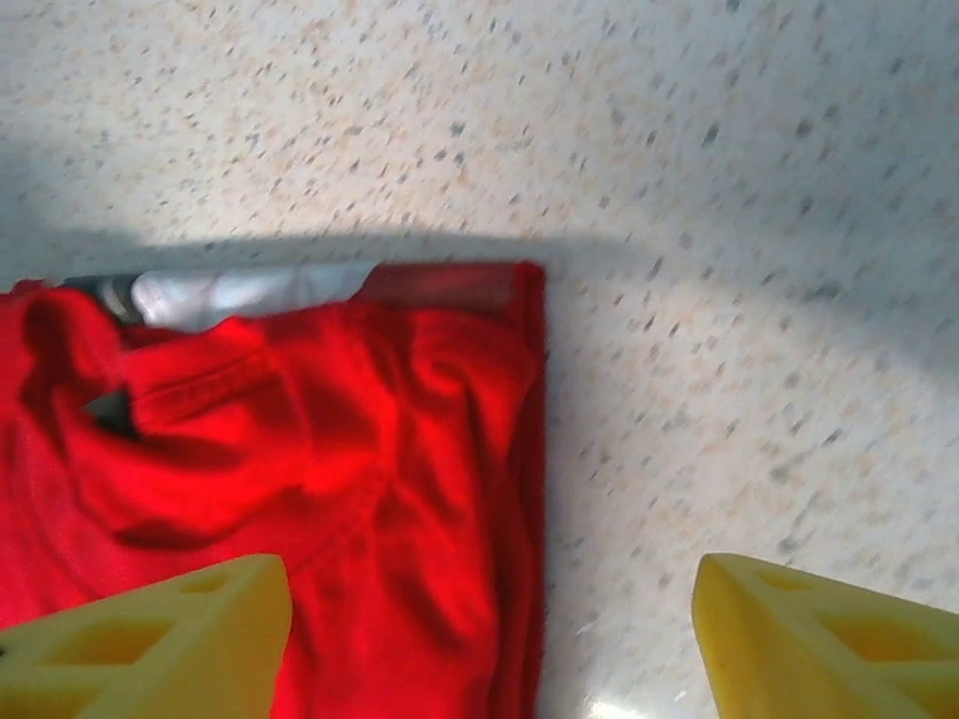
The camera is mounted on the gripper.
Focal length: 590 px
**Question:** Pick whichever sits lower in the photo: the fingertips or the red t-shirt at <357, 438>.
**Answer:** the fingertips

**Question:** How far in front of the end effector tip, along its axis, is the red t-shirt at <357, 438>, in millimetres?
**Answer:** around 59 millimetres

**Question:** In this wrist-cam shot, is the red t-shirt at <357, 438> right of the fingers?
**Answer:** no

